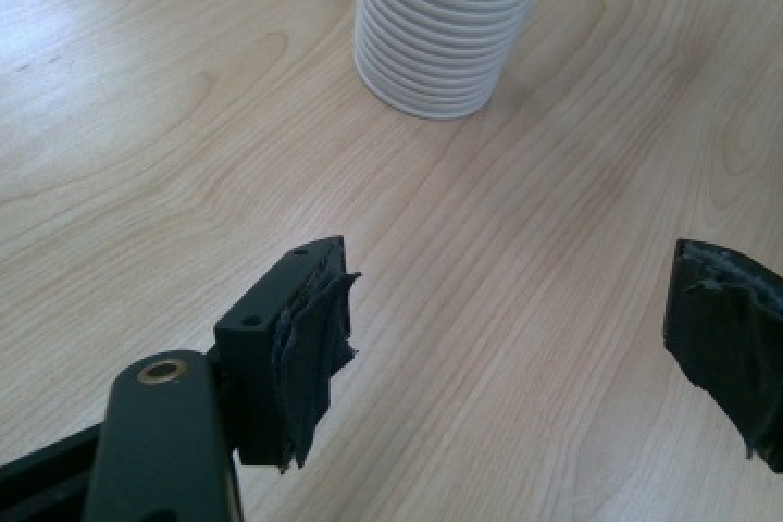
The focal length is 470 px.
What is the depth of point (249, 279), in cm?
17.0
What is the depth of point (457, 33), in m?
0.185
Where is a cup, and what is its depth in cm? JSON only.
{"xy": [433, 44], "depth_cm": 19.0}
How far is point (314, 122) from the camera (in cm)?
20.7
